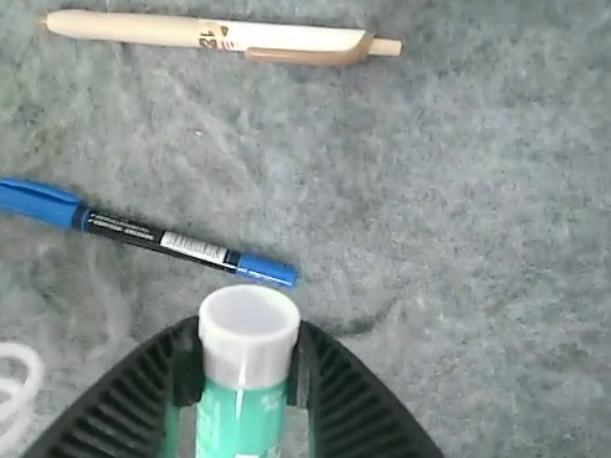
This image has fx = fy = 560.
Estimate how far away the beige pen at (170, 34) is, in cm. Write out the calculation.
Actual span ≈ 14.4 cm
Endpoints: (45, 26), (400, 51)
Span in pixels = √((400 - 45)² + (51 - 26)²) = 356 px
Depth = focal length × actual span / span in pixels = 560 × 14.4 / 356 = 22.7 cm
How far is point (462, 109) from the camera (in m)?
0.220
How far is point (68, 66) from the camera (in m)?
0.241
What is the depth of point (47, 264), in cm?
26.7
